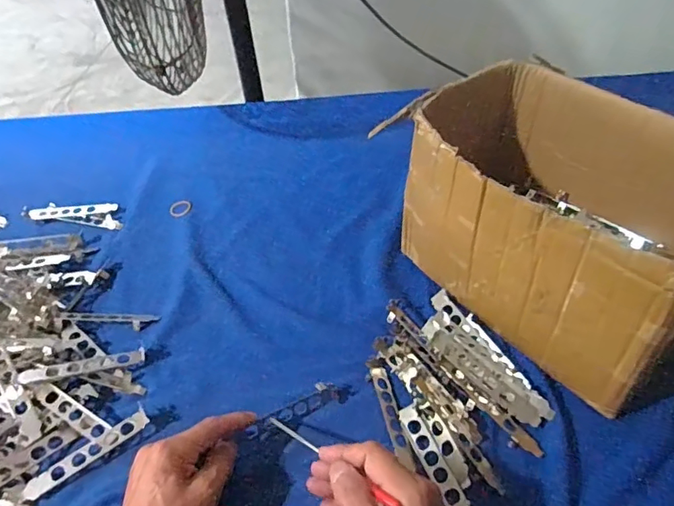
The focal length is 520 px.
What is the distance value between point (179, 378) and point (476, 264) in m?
0.33

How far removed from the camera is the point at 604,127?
56.1 centimetres

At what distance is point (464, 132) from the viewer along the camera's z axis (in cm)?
60.2

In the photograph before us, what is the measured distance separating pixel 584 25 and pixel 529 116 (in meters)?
0.69

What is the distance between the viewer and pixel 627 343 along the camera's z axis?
41.1 centimetres

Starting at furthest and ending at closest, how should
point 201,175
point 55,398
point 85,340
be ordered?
point 201,175
point 85,340
point 55,398

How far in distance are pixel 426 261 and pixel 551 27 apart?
0.83 m

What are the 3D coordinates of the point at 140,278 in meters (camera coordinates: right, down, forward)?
(-0.248, 0.032, 0.649)

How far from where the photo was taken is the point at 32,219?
738 millimetres

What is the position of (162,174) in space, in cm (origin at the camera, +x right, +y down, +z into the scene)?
(-27.6, -12.4, 81.5)

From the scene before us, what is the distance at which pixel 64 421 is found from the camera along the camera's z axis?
0.51 meters

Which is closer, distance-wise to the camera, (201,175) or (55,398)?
(55,398)

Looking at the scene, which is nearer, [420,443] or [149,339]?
[420,443]

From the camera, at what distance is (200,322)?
60.1 centimetres

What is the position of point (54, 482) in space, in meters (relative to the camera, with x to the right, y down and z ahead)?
(-0.254, 0.207, 0.465)

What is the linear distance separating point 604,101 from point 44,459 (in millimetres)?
666

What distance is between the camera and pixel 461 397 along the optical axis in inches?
19.74

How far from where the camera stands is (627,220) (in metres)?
0.57

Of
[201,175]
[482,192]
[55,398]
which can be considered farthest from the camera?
[201,175]

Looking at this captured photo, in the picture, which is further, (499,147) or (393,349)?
(499,147)

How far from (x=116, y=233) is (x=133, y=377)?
25.4cm

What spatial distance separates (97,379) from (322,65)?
0.93 metres

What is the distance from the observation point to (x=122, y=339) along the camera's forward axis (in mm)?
581
